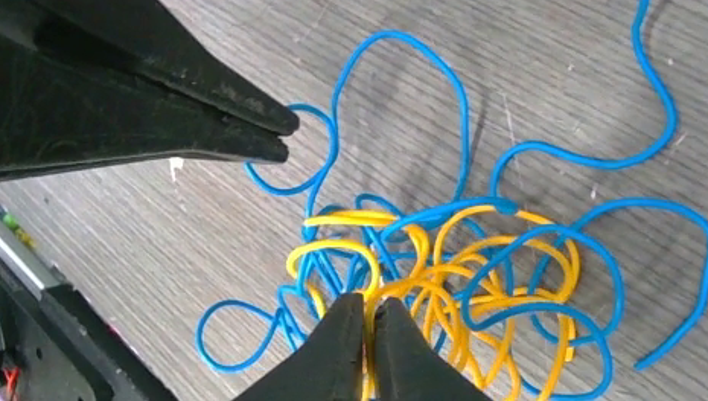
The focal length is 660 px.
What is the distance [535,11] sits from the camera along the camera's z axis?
169 mm

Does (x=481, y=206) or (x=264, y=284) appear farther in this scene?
(x=264, y=284)

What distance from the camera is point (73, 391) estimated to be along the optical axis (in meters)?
0.322

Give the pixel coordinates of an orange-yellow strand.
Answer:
(445, 270)

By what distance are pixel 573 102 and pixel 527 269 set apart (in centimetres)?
4.6

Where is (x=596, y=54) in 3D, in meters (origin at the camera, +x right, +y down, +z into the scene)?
(0.059, -0.036, 0.161)

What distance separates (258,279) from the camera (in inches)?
9.73

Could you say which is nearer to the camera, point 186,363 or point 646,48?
point 646,48

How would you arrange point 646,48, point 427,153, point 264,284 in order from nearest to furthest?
point 646,48 → point 427,153 → point 264,284

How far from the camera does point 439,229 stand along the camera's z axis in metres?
0.189

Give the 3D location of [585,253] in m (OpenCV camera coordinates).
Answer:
(0.060, 0.014, 0.168)

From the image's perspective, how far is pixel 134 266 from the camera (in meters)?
0.295

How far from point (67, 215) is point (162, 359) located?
0.088m

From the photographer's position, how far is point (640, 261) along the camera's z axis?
0.160 meters

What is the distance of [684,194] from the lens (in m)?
0.152

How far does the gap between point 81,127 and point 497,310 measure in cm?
11.4

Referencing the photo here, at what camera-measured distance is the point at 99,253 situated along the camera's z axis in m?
0.311

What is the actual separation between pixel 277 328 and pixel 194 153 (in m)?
0.116
